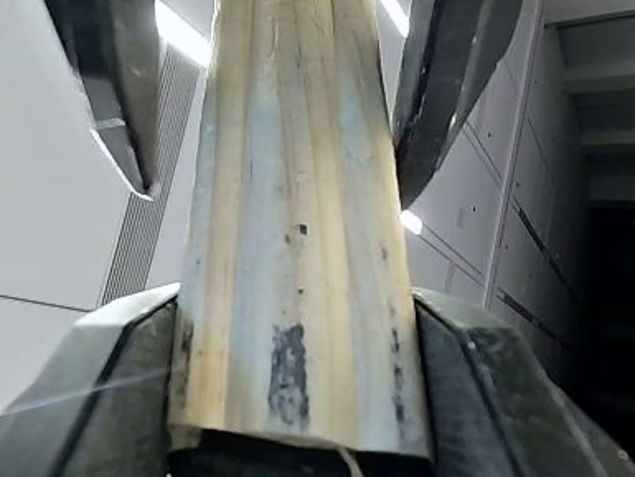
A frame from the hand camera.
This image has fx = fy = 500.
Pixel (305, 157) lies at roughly 9.0 cm from the camera.
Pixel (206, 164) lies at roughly 9.2 cm from the camera.
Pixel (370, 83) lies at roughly 10.1 cm from the camera.
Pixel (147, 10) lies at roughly 10.9 cm from the camera.
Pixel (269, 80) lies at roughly 9.8 cm from the camera.
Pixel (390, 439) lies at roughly 6.8 cm from the camera.
